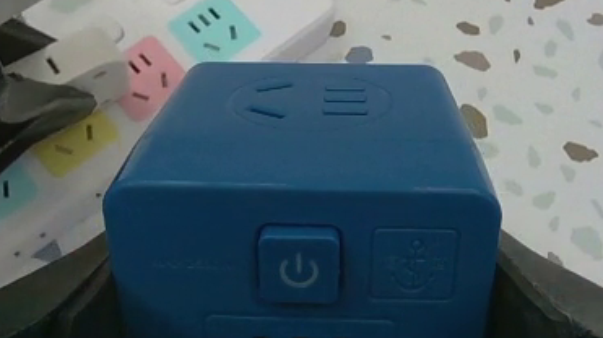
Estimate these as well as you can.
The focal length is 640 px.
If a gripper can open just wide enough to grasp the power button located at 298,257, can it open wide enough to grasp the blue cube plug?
no
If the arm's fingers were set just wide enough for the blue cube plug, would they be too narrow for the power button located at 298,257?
no
